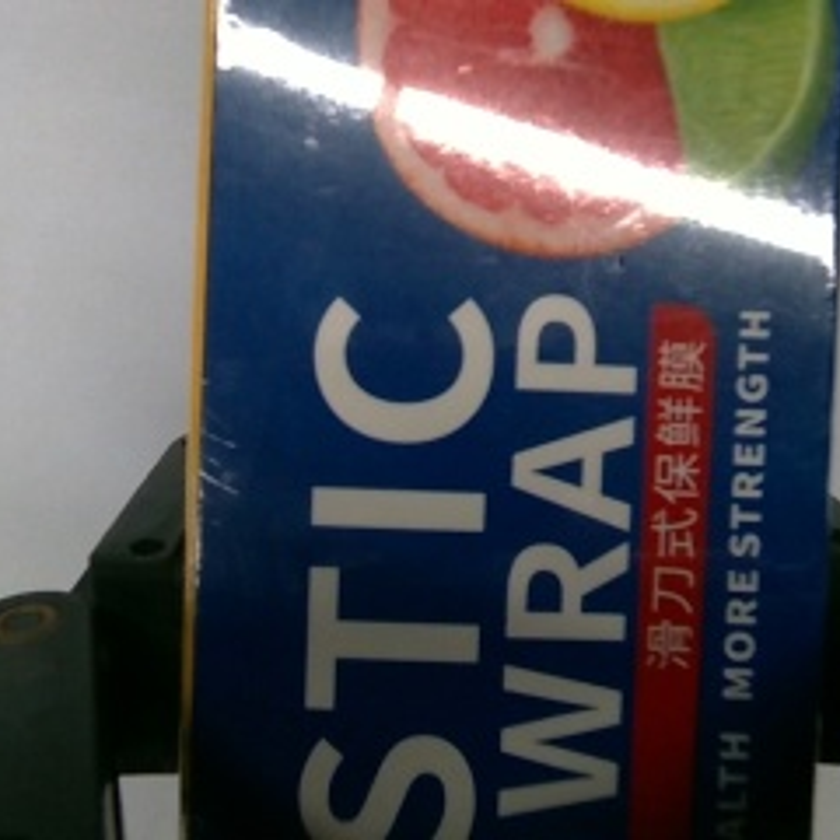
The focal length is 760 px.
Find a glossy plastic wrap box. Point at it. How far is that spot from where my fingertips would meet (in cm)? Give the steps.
Where the fingertips would meet: at (447, 464), depth: about 11.2 cm
Glossy plastic wrap box: at (523, 439), depth: about 5.5 cm
Forward = object depth - fingertip depth = 5.5 - 11.2 = -5.7 cm
Right of the fingertips: about 0.1 cm
Down from the fingertips: about -0.5 cm
Distance = sqrt(forward^2 + right^2 + down^2) = sqrt((-5.7)^2 + 0.1^2 + (-0.5)^2) = 5.7 cm
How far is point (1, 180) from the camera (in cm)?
11.3
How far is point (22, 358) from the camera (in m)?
0.11
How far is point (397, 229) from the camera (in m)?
0.06
